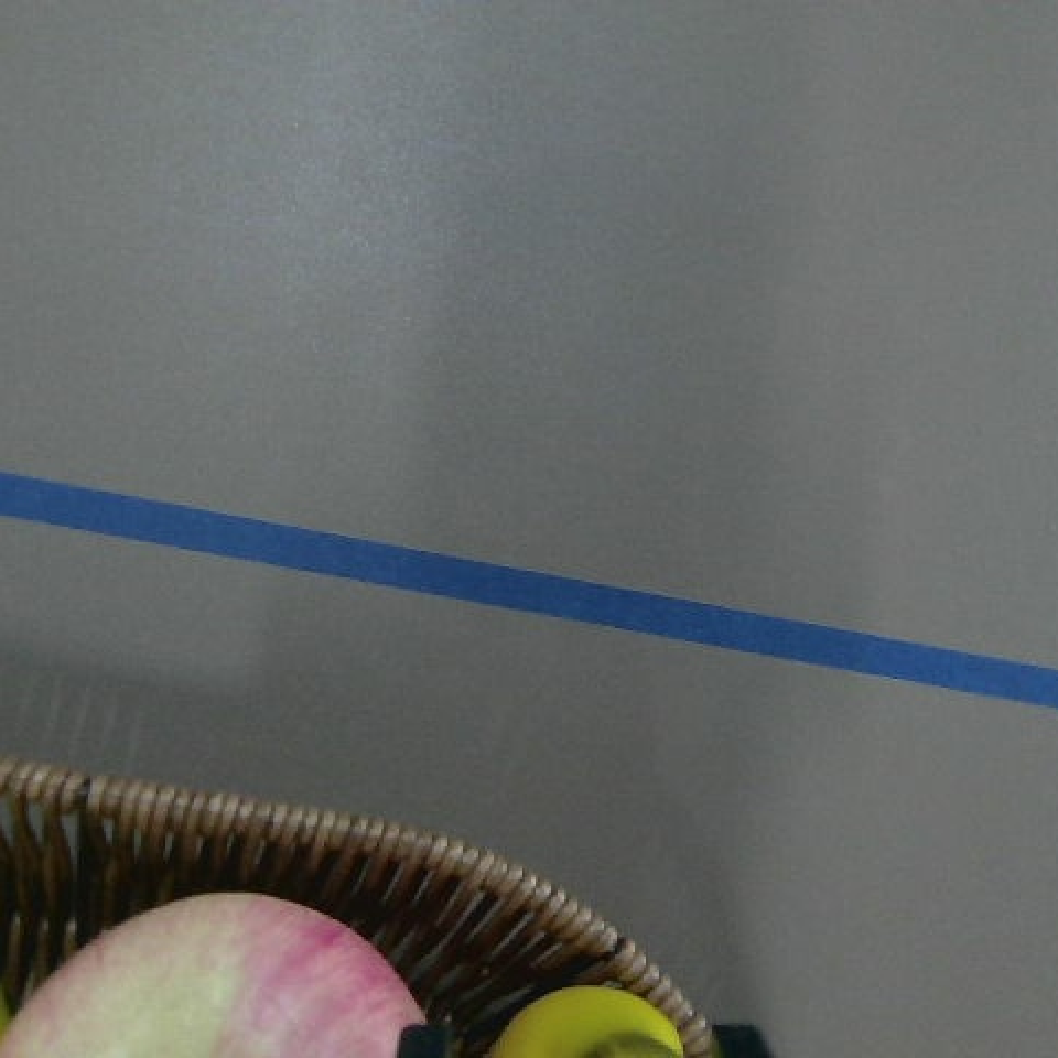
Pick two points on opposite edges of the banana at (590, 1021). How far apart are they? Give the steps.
Physical size ≈ 2.9 cm
Opposite edges: (510, 1021), (671, 1021)
Size in the image = 671 - 510 = 161 px
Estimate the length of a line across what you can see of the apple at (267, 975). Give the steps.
Physical size ≈ 5.8 cm
Opposite edges: (54, 975), (397, 975)
Size in the image = 397 - 54 = 343 px
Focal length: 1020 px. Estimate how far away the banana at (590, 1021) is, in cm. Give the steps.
Distance = focal length * physical size / size in the image = 1020 * 2.9 / 161 = 18.4 cm
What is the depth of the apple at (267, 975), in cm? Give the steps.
Distance = focal length * physical size / size in the image = 1020 * 5.8 / 343 = 17.2 cm
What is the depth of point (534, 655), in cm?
25.2
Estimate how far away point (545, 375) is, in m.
0.26
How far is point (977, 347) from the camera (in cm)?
28.3
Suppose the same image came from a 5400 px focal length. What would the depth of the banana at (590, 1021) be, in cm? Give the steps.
Distance = focal length * physical size / size in the image = 5400 * 2.9 / 161 = 97.3 cm
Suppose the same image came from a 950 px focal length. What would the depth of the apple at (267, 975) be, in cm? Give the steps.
Distance = focal length * physical size / size in the image = 950 * 5.8 / 343 = 16.1 cm
